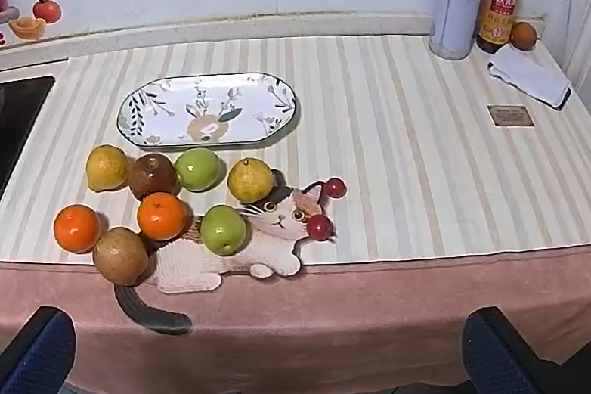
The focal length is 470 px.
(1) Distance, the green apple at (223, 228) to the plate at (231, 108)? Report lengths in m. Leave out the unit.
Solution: 0.25
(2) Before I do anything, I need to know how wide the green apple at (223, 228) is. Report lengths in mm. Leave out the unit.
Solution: 59
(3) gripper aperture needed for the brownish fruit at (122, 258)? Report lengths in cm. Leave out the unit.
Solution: 7
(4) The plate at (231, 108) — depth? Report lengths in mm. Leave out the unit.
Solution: 730
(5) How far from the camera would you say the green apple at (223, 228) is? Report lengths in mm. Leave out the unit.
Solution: 545
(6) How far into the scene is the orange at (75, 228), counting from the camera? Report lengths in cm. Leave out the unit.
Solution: 56
